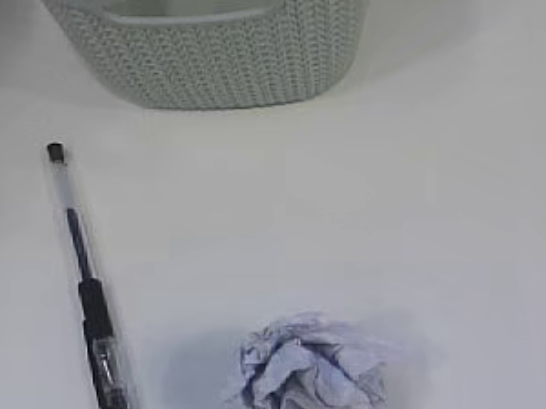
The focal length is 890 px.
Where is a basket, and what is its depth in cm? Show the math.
Position in the image: (195, 11)
Edge pixels: (50, 10), (366, 10)
Size in the image = 366 - 50 = 316 px
Actual size ≈ 13.5 cm
Distance from the camera = focal length · actual size / size in the image = 890 · 13.5 / 316 = 38.0 cm
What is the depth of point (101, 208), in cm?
42.7
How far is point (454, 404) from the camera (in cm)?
36.1
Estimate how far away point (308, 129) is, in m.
0.43
